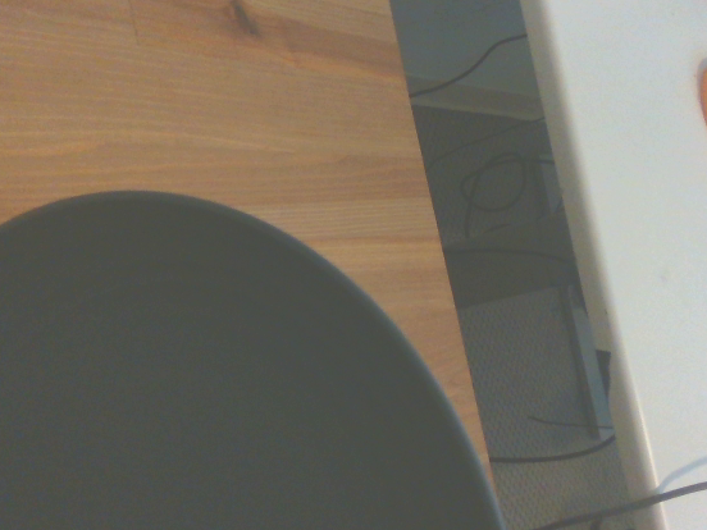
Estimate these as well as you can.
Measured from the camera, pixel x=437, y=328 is 45.3 cm away.
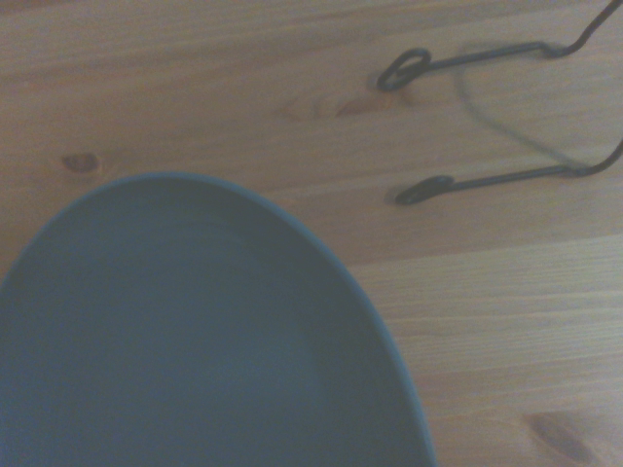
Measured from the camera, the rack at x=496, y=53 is 36.6 cm away.
